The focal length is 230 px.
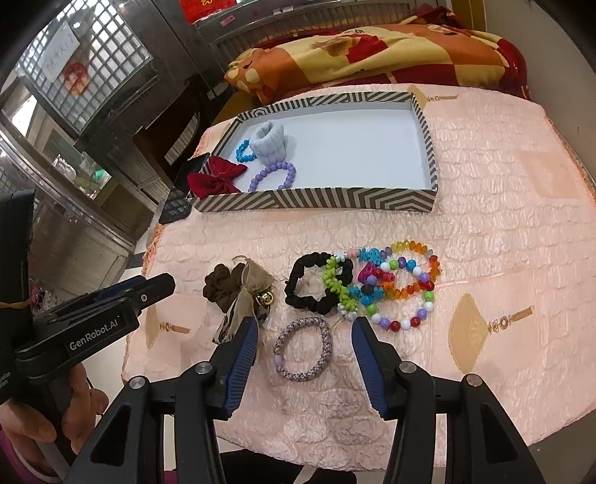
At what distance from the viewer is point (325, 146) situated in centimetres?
32.4

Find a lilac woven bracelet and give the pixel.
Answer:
(303, 349)

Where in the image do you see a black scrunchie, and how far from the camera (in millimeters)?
[318,285], 224 millimeters

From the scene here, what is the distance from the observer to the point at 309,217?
0.267m

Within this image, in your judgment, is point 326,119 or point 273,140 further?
point 326,119

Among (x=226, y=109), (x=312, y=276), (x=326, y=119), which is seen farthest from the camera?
(x=226, y=109)

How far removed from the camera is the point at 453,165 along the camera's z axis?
0.244 meters

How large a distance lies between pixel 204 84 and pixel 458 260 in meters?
0.872

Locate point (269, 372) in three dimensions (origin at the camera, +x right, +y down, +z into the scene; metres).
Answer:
(-0.028, 0.123, 0.195)

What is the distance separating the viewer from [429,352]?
6.28 inches

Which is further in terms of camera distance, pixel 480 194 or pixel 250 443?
pixel 480 194

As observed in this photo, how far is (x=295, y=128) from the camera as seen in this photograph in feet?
1.226

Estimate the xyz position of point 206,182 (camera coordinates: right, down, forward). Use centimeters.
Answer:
(-13.0, -8.7, 30.6)

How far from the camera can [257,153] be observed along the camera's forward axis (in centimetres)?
31.5

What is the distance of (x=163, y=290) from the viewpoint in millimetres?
160

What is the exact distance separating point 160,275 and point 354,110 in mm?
381

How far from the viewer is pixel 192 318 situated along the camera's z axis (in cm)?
25.1

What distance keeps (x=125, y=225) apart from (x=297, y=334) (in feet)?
7.228

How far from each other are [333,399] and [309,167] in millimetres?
278
